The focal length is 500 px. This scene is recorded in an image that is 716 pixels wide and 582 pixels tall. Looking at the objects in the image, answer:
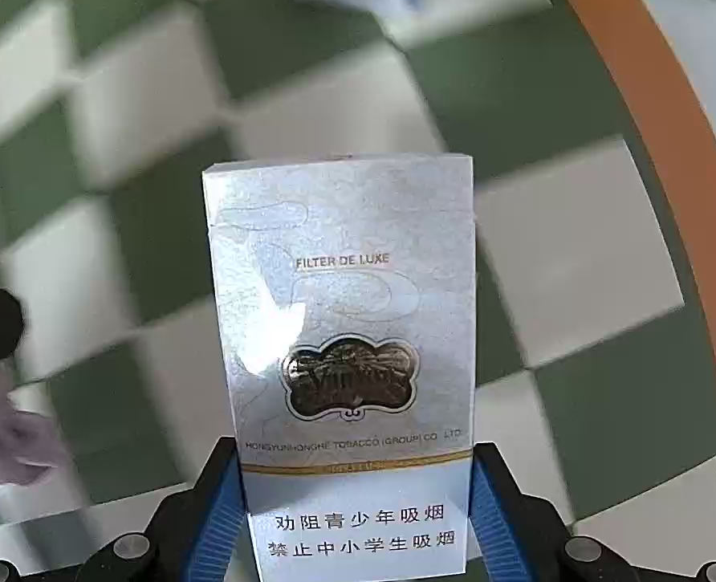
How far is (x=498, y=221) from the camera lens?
212 mm

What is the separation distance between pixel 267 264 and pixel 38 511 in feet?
0.919

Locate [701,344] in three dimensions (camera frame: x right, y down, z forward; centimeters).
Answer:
(16.5, 2.3, 19.5)

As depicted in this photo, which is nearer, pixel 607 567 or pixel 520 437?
pixel 607 567

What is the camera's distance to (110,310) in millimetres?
241

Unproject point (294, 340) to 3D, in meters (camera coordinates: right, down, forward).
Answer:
(-0.015, 0.011, 0.114)

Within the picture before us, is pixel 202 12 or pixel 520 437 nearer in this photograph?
pixel 520 437

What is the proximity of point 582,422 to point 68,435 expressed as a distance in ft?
0.912

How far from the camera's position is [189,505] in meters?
0.089

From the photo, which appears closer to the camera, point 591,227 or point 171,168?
point 591,227

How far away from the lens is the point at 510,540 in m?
0.081

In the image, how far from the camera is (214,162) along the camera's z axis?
0.231 meters

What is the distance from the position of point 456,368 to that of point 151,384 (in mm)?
179

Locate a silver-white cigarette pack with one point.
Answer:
[348,342]

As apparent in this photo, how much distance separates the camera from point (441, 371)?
0.118 m

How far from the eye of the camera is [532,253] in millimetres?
209

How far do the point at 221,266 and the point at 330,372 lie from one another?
0.117 feet

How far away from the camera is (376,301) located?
0.115 meters
